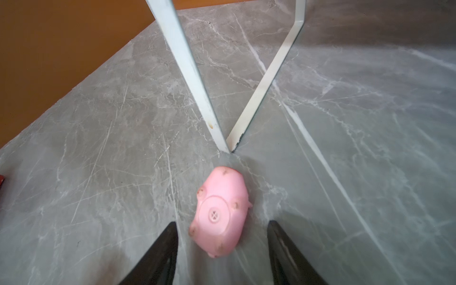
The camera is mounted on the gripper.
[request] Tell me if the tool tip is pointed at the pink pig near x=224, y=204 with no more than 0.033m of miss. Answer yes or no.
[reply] yes
